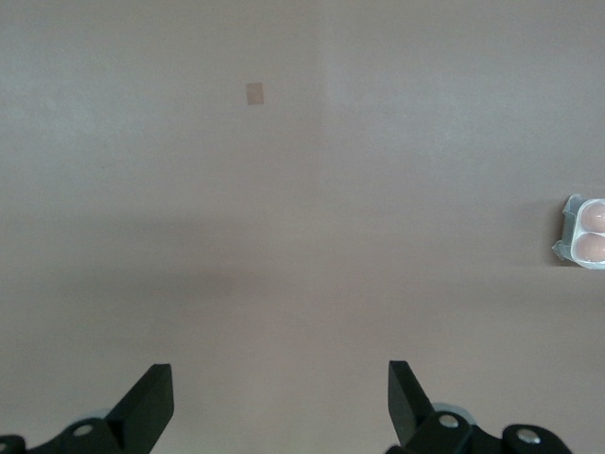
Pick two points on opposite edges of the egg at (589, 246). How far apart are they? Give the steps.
Actual span ≈ 4.0 cm
Edges: (589, 234), (589, 261)
Span in the image = 261 − 234 = 27 px
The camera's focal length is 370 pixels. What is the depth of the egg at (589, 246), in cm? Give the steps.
Depth = focal length × actual span ÷ span in the image = 370 × 4.0 ÷ 27 = 54.8 cm
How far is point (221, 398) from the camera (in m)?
0.615
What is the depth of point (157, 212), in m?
0.556
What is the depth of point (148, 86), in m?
0.522
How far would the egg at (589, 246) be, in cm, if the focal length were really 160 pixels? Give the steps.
Depth = focal length × actual span ÷ span in the image = 160 × 4.0 ÷ 27 = 23.7 cm
